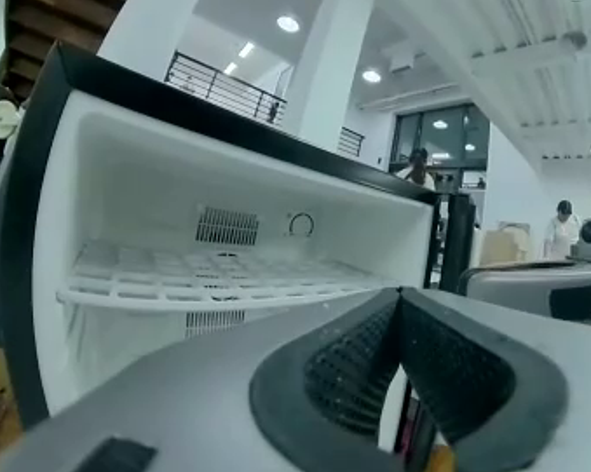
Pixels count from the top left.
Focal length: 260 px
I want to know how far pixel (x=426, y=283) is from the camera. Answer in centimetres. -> approximately 35 centimetres
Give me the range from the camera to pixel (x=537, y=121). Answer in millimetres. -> approximately 2398 millimetres
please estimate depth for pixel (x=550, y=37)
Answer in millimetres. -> approximately 1049 millimetres
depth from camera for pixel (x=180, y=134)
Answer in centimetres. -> approximately 16 centimetres
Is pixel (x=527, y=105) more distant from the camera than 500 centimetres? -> no
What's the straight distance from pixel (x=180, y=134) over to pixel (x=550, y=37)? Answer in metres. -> approximately 2.74 metres
